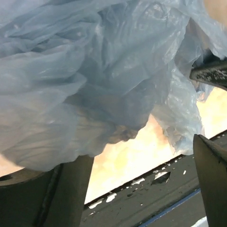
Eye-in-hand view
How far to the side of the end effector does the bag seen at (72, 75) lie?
left by 0.037 meters

